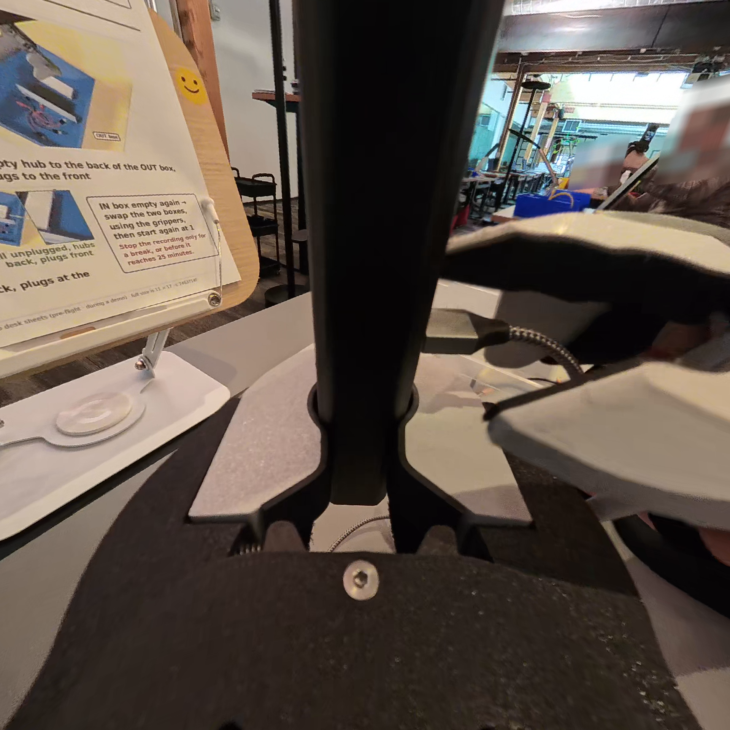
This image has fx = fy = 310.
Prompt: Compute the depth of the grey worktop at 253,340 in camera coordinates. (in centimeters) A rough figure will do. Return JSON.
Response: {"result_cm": 48}

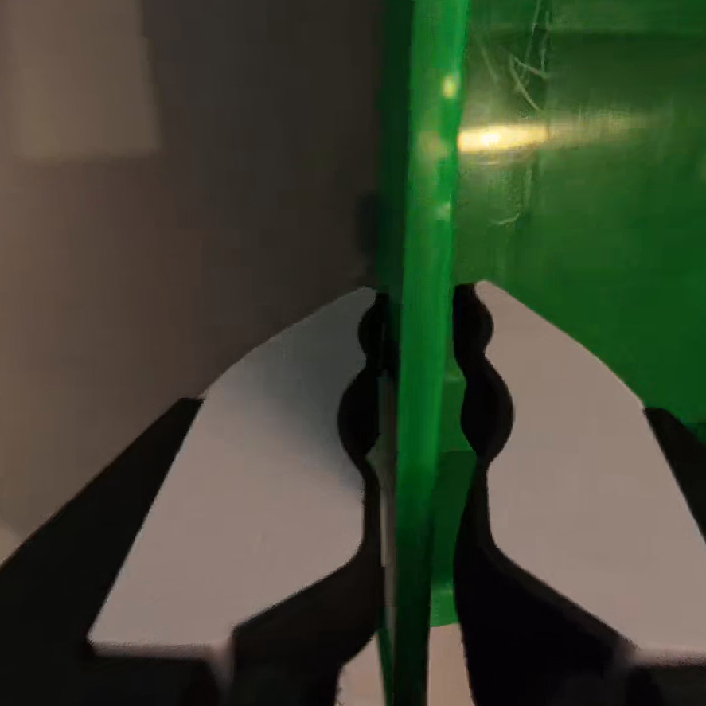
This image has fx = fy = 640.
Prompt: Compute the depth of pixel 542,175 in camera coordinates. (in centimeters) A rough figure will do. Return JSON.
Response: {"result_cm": 16}

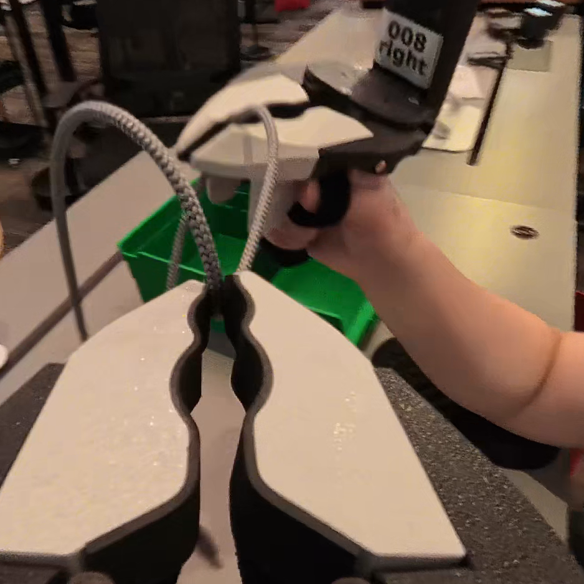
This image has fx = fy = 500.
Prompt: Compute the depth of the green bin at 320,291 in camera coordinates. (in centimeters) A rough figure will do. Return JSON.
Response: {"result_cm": 67}

